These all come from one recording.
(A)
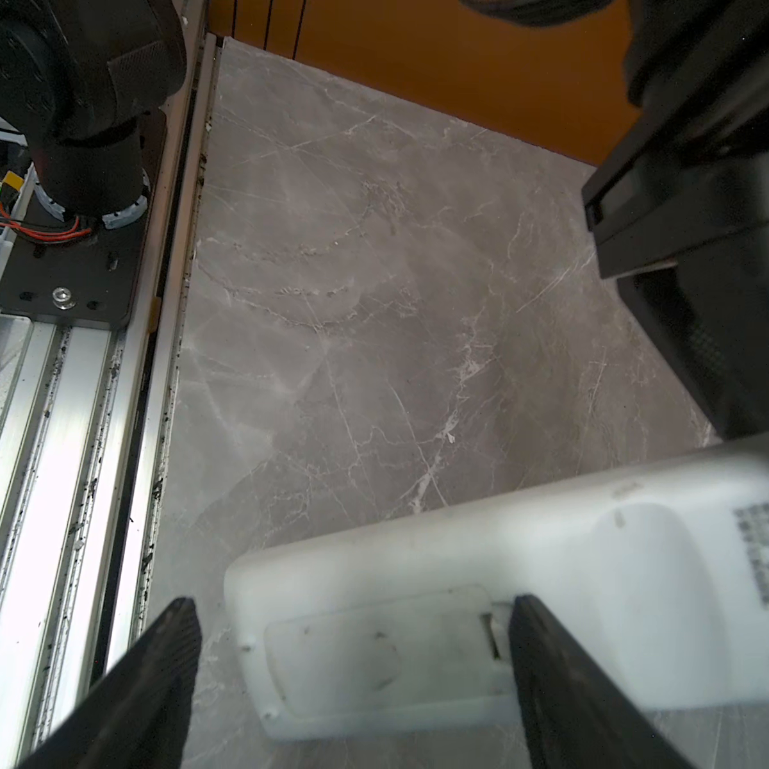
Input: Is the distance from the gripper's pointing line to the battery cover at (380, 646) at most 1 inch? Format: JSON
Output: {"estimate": true}
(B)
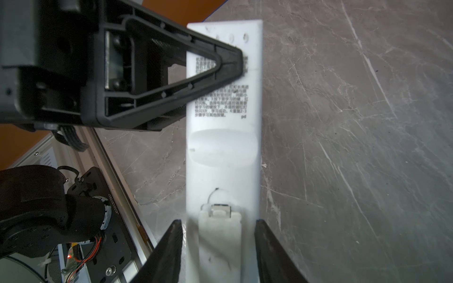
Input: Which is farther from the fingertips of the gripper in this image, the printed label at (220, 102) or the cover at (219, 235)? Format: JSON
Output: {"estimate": "printed label"}
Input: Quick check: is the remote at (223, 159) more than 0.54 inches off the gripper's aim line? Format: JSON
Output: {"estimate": true}
